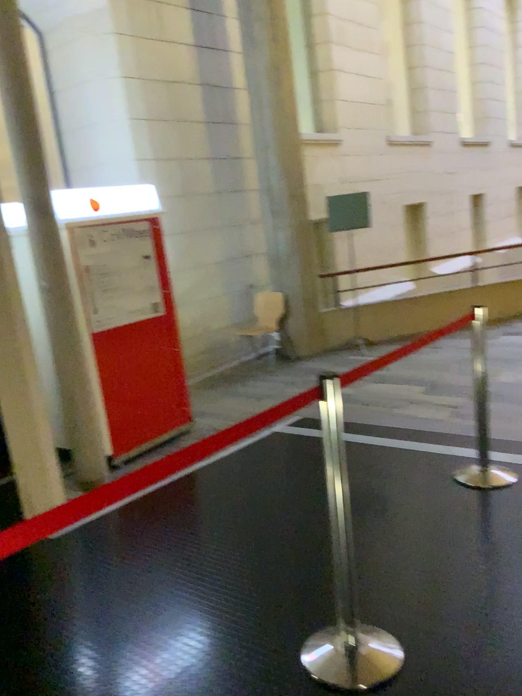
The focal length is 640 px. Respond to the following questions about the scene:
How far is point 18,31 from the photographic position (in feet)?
13.3

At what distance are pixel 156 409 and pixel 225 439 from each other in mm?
3319

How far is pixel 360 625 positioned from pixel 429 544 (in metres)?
0.74

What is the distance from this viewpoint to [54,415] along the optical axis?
14.4 ft

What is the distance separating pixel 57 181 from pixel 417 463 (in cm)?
338

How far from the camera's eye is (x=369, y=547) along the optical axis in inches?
118

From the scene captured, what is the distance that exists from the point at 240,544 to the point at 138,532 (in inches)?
23.5

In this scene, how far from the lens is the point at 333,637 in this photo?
2285 millimetres

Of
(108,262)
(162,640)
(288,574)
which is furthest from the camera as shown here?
(108,262)

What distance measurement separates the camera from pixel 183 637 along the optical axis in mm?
2425

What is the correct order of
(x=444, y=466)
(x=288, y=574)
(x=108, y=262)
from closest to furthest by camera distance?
1. (x=288, y=574)
2. (x=444, y=466)
3. (x=108, y=262)

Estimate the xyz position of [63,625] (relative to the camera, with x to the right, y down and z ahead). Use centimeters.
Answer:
(-79, 111, 257)

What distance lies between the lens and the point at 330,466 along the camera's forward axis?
6.94 feet

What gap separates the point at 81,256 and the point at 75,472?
4.97 ft

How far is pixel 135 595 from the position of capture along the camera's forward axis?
2755 mm

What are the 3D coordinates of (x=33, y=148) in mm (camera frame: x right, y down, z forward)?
(-1510, -1324, 4260)

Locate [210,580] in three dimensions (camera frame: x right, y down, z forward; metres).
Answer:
(-0.22, 1.03, 2.82)

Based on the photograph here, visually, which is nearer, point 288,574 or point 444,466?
point 288,574

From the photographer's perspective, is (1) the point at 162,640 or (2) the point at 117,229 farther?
(2) the point at 117,229

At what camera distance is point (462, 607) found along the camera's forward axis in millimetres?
2441

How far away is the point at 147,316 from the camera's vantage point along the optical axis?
4.91 metres

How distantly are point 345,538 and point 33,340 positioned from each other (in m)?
2.19
